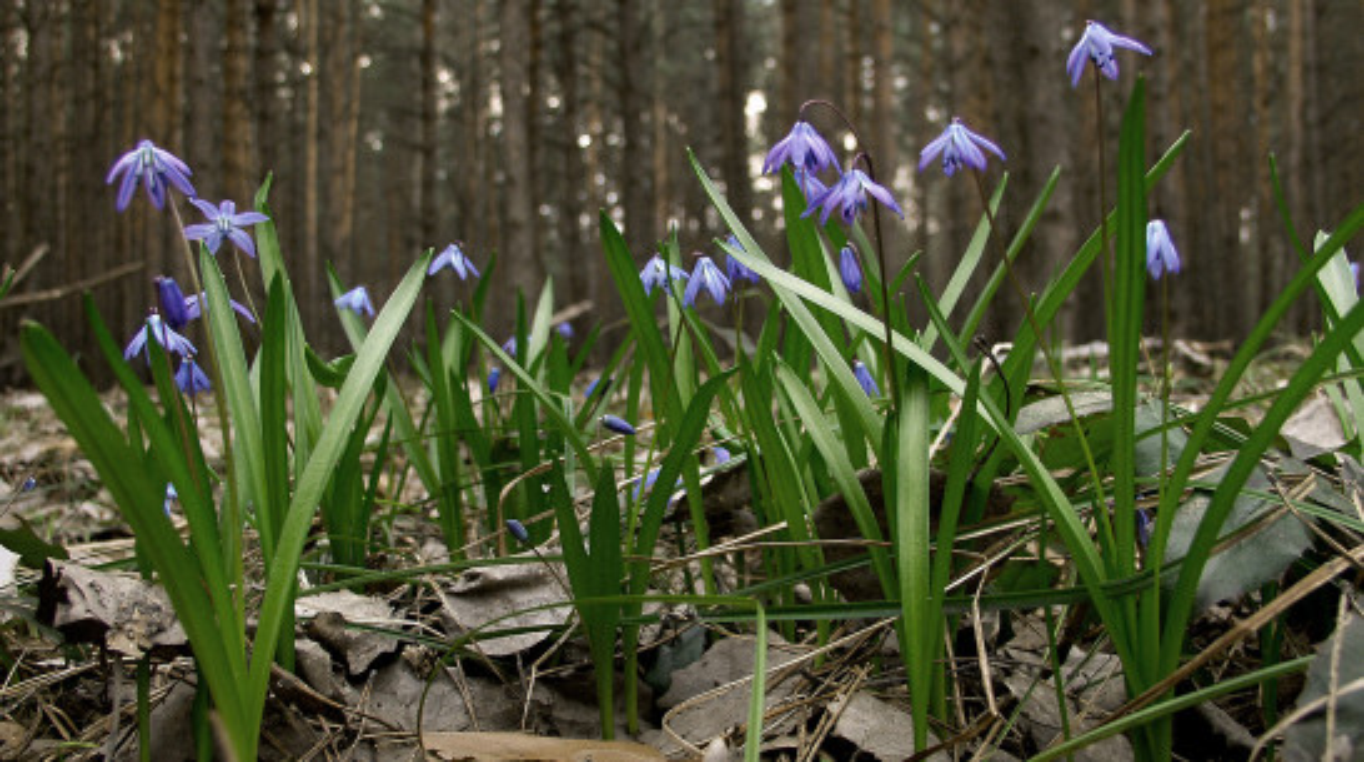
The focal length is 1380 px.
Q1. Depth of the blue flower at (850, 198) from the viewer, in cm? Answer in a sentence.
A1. In camera coordinates, the blue flower at (850, 198) has a depth of 35.0 cm.

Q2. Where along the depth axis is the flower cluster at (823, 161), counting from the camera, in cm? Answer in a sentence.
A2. The estimated depth of the flower cluster at (823, 161) from the camera is 37.7 cm.

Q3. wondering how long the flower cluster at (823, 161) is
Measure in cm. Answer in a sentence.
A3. The length of the flower cluster at (823, 161) is about 3.9 cm.

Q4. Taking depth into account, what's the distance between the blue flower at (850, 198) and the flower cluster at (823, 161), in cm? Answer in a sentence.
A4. The blue flower at (850, 198) and the flower cluster at (823, 161) sit about 3.1 cm from each other.

